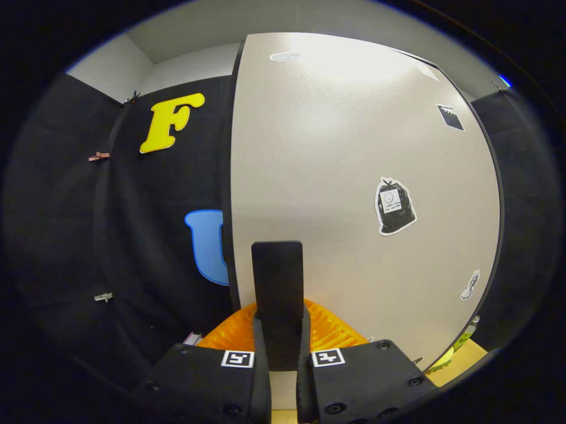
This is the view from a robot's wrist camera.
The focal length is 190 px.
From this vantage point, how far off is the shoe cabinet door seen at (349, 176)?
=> 0.179 m
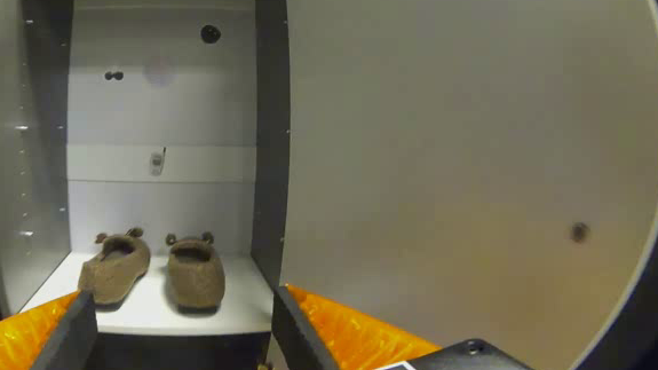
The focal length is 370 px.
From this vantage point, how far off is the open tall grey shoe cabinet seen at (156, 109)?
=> 0.597 m
